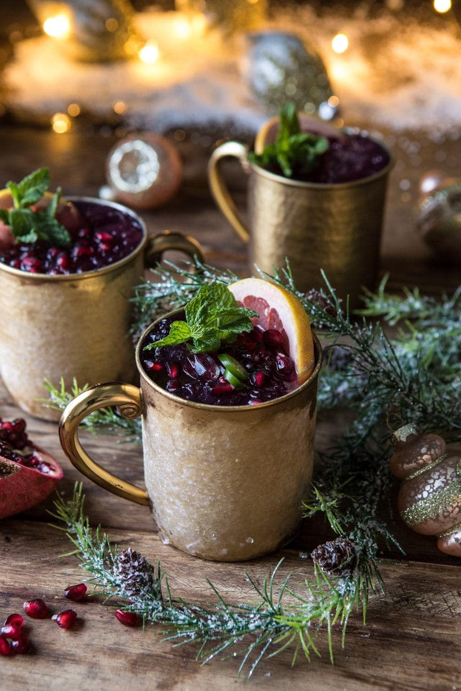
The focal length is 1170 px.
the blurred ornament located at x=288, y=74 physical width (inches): 2
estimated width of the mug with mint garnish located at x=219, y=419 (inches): 5
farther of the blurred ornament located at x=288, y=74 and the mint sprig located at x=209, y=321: blurred ornament
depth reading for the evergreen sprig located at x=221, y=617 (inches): 21
